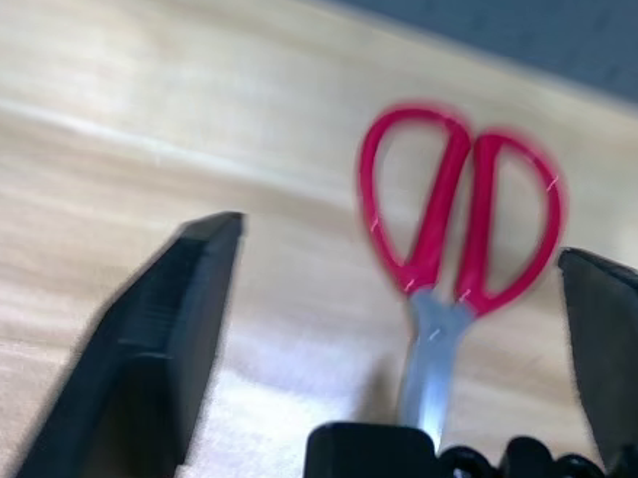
Q1. I'm about to grab the handle at 412,273. How wide is it?
[A] 35mm [B] 56mm [C] 87mm [D] 23mm
A1. A

Q2. The scissors at 441,324 and the handle at 412,273: distance?
[A] 20mm [B] 40mm
A2. A

